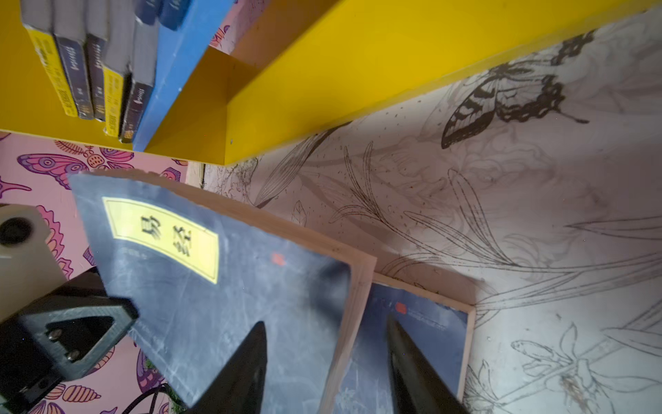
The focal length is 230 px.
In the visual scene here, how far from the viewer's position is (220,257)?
13.3 cm

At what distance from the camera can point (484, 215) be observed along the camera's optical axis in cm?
14.0

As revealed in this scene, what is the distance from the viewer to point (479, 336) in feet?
0.457

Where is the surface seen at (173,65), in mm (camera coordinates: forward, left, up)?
(145, 94, 79)

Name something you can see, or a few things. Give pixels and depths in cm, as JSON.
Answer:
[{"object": "book", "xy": [214, 279], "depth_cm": 13.9}]

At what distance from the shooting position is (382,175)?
194 mm

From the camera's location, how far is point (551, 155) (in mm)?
120

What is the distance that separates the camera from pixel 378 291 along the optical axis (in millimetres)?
163

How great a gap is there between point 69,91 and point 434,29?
0.337 m

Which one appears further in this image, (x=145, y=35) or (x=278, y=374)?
(x=145, y=35)

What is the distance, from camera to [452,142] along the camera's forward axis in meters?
0.156

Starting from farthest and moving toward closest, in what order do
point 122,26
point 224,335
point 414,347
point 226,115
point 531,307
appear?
1. point 226,115
2. point 122,26
3. point 224,335
4. point 531,307
5. point 414,347

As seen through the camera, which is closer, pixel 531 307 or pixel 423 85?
pixel 531 307

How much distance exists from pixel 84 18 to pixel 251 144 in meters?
0.205

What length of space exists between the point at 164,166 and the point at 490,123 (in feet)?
2.673

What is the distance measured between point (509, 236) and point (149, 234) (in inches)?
8.67

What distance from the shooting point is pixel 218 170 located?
487 mm

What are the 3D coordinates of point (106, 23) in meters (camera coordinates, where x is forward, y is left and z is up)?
(0.171, 0.161, 0.122)
